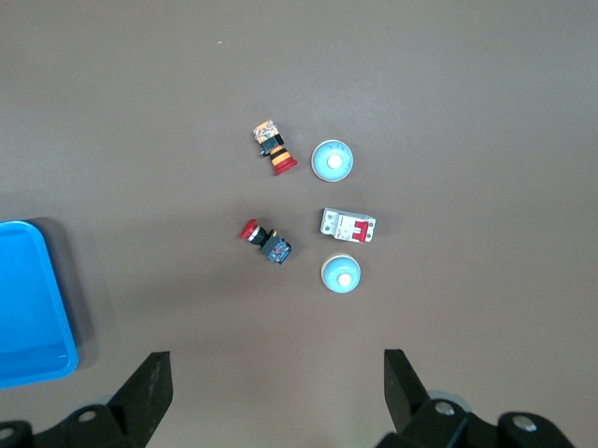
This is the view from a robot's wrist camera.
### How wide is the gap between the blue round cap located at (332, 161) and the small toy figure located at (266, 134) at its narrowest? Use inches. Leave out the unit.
1

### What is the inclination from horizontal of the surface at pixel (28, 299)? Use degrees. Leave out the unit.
1

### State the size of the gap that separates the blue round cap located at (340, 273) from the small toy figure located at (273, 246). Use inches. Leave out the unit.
2

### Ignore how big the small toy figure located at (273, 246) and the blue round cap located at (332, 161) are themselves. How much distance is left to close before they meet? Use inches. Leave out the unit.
4

